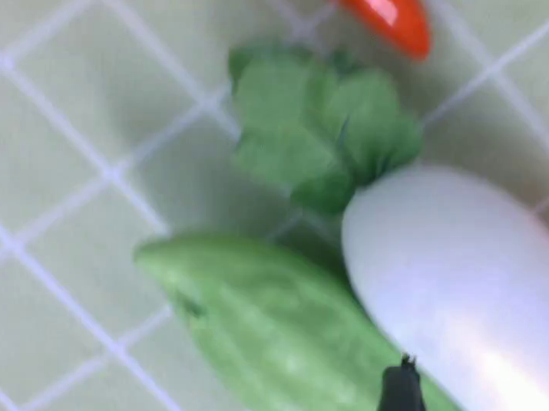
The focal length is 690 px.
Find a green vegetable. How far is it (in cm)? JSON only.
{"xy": [330, 132], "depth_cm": 21.5}
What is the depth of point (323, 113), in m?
0.214
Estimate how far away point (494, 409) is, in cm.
19.8
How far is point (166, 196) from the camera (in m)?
0.227
